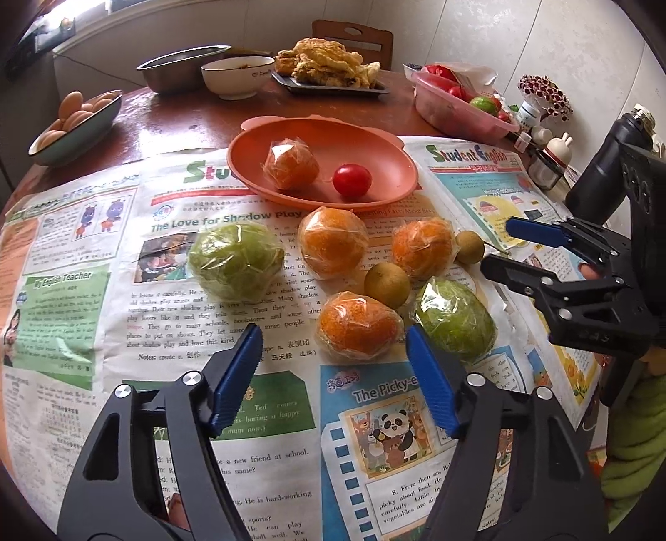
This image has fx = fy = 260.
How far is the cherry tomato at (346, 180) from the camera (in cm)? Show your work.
Actual span ≈ 3.0 cm
Opposite edges: (332, 180), (371, 180)
Apparent span = 371 - 332 = 39 px
Depth = focal length · actual span / apparent span = 260 · 3.0 / 39 = 20.0 cm
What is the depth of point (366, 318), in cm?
10.8
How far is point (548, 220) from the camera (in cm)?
26.9
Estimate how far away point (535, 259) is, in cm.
21.3
